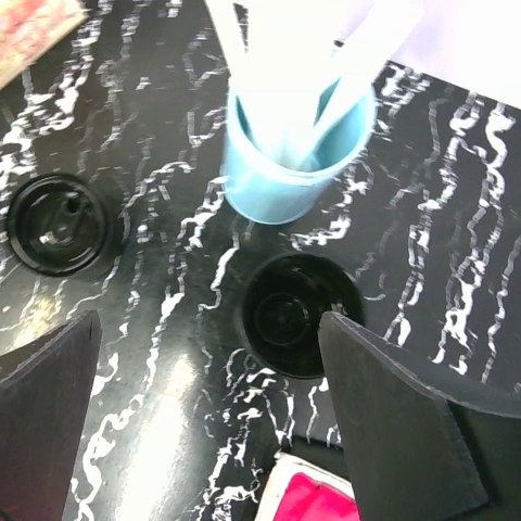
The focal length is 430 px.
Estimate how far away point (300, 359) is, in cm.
33.5
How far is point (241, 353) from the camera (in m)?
0.433
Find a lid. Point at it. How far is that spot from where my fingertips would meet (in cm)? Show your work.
Where the fingertips would meet: at (208, 320), depth ≈ 14.9 cm
Lid: at (55, 219), depth ≈ 37.5 cm
Forward = object depth - fingertip depth = 37.5 - 14.9 = 22.6 cm
Right of the fingertips ≈ -13.8 cm
Down from the fingertips ≈ -5.9 cm
Distance = sqrt(forward^2 + right^2 + down^2) = sqrt(22.6^2 + (-13.8)^2 + (-5.9)^2) = 27.1 cm
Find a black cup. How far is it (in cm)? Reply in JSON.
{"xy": [297, 287], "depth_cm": 37.1}
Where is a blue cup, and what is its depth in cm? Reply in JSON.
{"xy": [268, 192], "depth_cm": 35.1}
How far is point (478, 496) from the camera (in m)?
0.064
